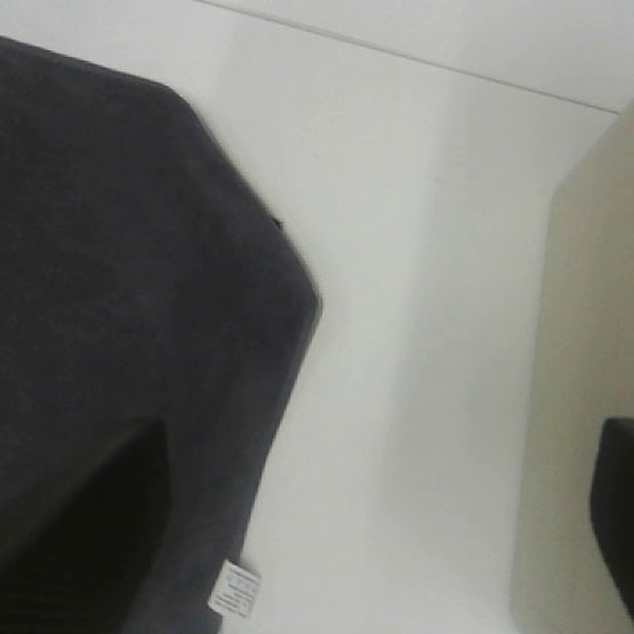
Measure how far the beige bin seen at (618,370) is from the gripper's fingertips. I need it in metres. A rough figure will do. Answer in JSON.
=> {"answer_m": 0.20}
